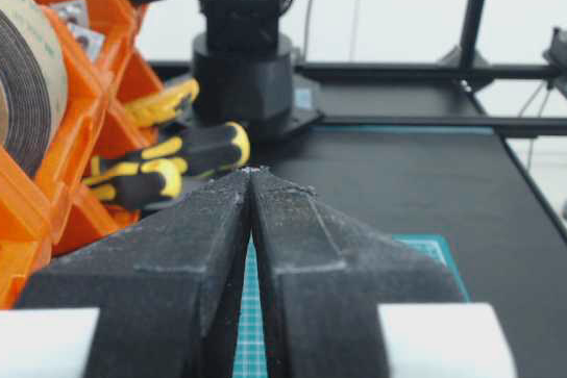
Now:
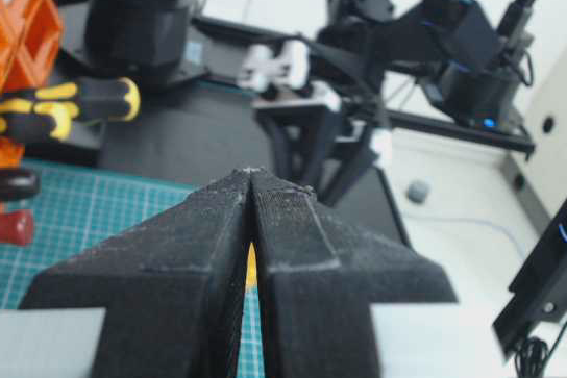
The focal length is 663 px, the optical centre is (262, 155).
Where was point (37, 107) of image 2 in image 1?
[143, 167]
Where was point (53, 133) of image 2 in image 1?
[164, 192]
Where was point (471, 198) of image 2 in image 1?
out of view
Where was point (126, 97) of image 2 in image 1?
[234, 141]
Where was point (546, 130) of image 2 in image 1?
out of view
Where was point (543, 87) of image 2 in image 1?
out of view
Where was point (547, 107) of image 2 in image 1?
out of view
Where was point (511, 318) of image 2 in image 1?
out of view
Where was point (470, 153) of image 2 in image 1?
out of view
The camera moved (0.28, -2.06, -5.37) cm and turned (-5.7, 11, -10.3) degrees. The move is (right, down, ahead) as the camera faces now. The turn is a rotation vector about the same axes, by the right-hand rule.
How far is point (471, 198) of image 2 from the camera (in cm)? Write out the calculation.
Same point in image 1: out of view, so can't triangulate
Depth by eye ≈ 205.0 cm
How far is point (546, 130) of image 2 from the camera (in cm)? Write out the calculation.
Same point in image 1: out of view, so can't triangulate
Depth by eye ≈ 205.4 cm
